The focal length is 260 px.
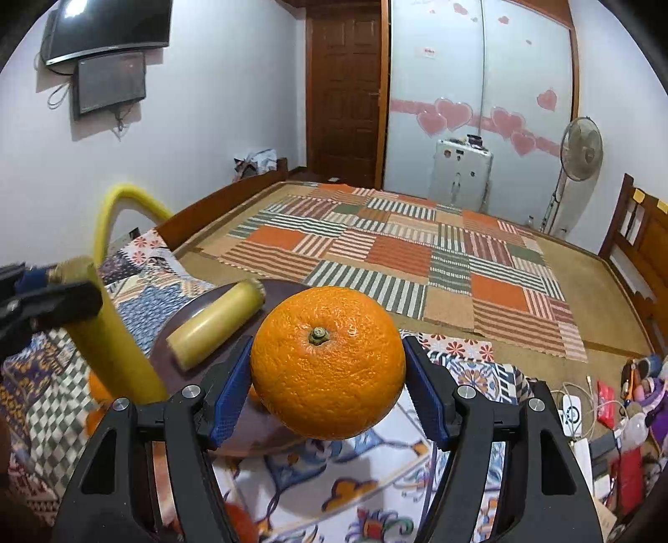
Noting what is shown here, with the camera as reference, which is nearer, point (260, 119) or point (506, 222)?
point (506, 222)

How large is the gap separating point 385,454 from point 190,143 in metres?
1.730

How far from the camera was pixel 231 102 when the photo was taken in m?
1.472

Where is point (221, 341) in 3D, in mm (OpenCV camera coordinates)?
(-97, 59, 219)

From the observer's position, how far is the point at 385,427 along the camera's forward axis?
0.575ft

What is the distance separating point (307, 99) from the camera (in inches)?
88.32

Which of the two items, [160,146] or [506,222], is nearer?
[506,222]

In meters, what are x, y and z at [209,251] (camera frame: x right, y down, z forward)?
(-0.364, -0.082, 0.750)

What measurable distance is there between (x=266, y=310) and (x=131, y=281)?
26.0cm

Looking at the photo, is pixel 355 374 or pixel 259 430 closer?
pixel 355 374

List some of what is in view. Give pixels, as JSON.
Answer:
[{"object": "shared plate", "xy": [198, 305]}]

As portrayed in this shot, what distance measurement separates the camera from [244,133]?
174.6 cm

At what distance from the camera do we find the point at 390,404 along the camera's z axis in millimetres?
88

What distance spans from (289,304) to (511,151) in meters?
2.085

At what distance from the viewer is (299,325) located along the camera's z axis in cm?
9.4

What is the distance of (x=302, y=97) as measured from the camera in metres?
2.242

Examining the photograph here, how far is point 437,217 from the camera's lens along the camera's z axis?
0.959 m

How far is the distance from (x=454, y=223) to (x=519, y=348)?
622 mm
